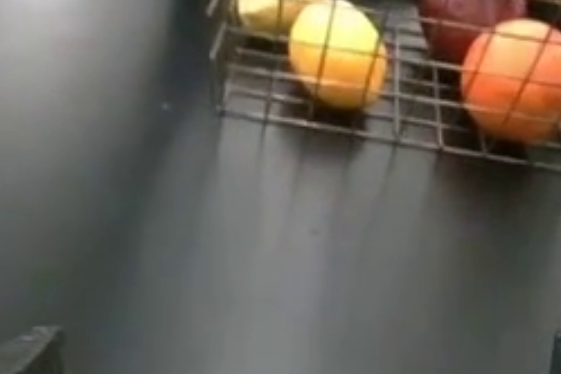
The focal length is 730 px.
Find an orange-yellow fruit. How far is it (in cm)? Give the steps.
Location: (521, 64)
Edge pixels: (512, 141), (531, 19)
Span in the image = sqrt((531 - 512)^2 + (141 - 19)^2) = 123 px
Real span: about 7.5 cm
Distance = focal length * real span / span in the image = 730 * 7.5 / 123 = 44.5 cm
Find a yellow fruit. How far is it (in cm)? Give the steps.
Location: (334, 48)
Edge pixels: (312, 4), (363, 107)
Span in the image = sqrt((363 - 312)^2 + (107 - 4)^2) = 115 px
Real span: about 7.3 cm
Distance = focal length * real span / span in the image = 730 * 7.3 / 115 = 46.3 cm
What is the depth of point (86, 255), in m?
0.369
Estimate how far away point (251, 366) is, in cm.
33.2
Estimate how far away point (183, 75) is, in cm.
49.9
